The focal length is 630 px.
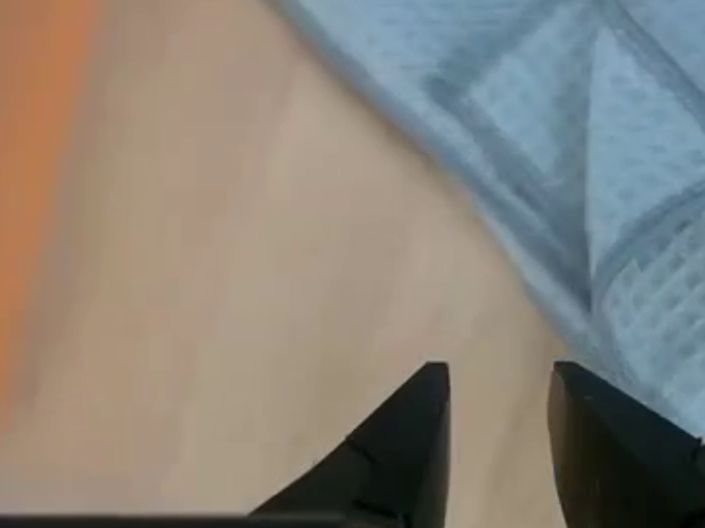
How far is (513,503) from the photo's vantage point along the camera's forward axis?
179mm

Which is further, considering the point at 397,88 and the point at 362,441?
the point at 397,88

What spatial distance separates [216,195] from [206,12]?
6.1 centimetres

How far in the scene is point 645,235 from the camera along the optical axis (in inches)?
7.14

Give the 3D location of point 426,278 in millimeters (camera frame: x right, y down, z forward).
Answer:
(23, 5, 193)

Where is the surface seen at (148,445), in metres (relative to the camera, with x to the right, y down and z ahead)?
(-0.063, 0.057, 0.203)

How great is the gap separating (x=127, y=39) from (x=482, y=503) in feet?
0.614

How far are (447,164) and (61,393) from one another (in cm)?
14.2

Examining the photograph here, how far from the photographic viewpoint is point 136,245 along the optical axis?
211 mm

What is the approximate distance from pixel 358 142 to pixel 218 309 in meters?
0.068

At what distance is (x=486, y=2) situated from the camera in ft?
0.654

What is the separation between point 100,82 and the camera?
0.219 metres

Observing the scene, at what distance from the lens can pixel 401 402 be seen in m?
0.086

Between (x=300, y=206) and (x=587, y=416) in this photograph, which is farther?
(x=300, y=206)

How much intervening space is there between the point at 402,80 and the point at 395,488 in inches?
6.31

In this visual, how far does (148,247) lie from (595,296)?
0.141 meters

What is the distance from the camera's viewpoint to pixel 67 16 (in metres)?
0.215

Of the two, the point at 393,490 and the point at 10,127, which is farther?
the point at 10,127

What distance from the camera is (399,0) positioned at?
204 millimetres

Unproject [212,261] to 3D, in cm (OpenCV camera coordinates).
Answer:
(-4.3, -0.1, 20.6)

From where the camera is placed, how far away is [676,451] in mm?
67
